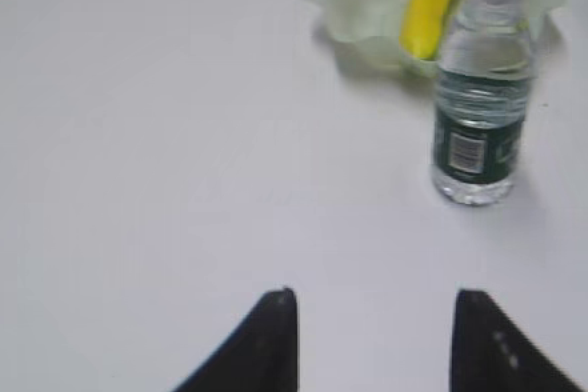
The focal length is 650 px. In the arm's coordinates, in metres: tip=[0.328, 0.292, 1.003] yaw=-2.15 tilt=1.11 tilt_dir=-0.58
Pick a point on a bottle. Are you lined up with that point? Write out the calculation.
Bottle: at (484, 58)
Where the gripper would land if lowered straight down: below the picture
Gap right in the picture ≈ 0.067 m
Gap up in the picture ≈ 0.237 m
Picture right, in the arm's axes = (cos(yaw), sin(yaw)) = (cos(-2.15), sin(-2.15)) = (-0.547, -0.837)
Picture up, in the arm's axes = (-sin(yaw), cos(yaw)) = (0.837, -0.547)
Move = gap right × picture right + gap up × picture up = 0.067 × (-0.547, -0.837) + 0.237 × (0.837, -0.547) = (0.162, -0.186) m
Goal = tip + move = (0.328, 0.292) + (0.162, -0.186) = (0.490, 0.106) m
Distance to move = √(0.162² + (-0.186)²) = 0.247 m
Lined up (within 0.02 m)? 0.247 ≥ 0.02, so no
